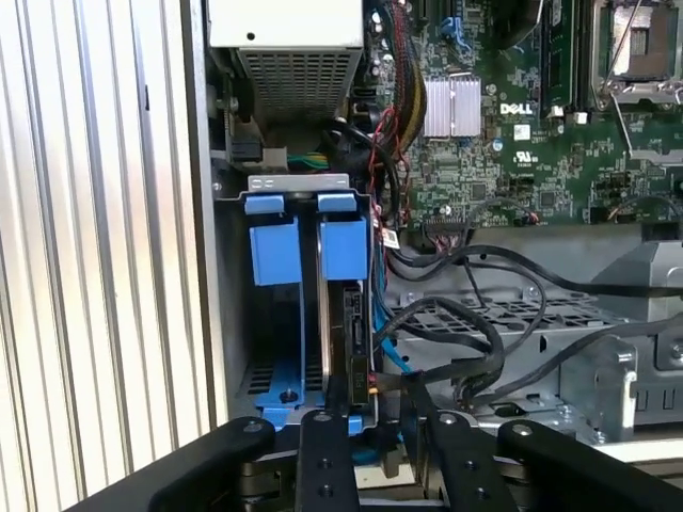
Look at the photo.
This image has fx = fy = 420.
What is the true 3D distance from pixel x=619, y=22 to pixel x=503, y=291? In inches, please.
9.1
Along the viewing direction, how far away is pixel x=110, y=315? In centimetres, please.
32.1
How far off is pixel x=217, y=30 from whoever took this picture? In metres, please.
0.166
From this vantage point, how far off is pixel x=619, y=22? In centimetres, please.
32.9
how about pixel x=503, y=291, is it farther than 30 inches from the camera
no
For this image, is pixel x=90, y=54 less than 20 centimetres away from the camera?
no
